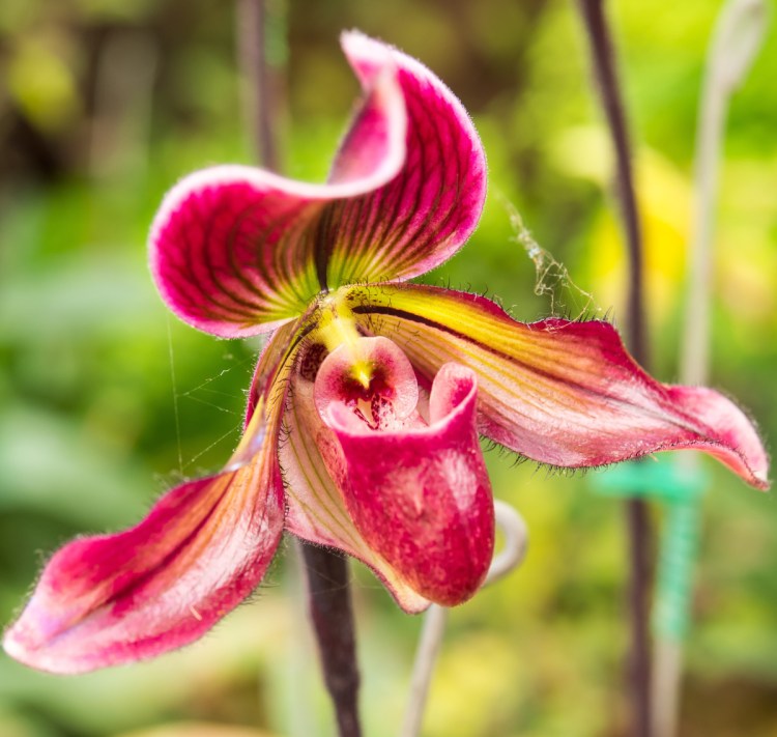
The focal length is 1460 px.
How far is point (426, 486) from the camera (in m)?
0.136
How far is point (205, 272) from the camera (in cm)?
13.5
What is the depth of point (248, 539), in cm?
14.3
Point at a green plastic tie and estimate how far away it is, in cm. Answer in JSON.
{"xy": [673, 534], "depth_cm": 22.6}
